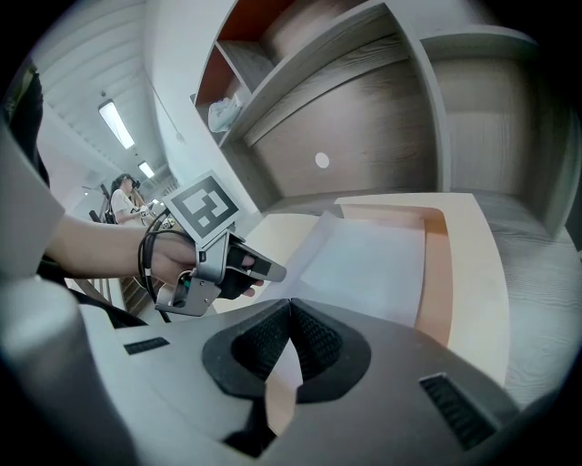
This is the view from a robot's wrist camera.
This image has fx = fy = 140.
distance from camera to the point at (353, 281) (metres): 0.179
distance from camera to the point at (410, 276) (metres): 0.138
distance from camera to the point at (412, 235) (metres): 0.176
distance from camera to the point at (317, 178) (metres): 0.450
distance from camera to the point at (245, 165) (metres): 0.541
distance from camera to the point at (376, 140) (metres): 0.253
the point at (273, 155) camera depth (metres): 0.500
